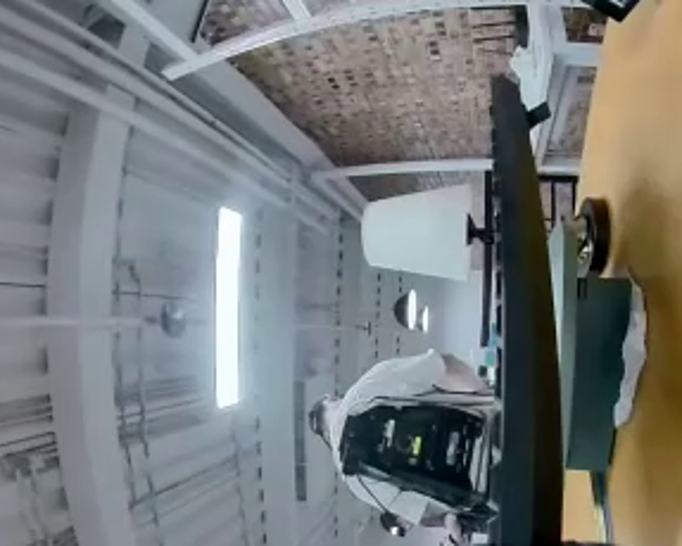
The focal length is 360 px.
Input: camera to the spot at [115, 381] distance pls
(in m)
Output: 1.75
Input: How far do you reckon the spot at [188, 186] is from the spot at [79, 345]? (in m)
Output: 1.34
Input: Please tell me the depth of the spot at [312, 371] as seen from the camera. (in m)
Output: 3.31
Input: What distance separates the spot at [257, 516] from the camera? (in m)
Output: 2.54
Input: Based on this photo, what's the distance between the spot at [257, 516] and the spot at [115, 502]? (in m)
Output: 1.56
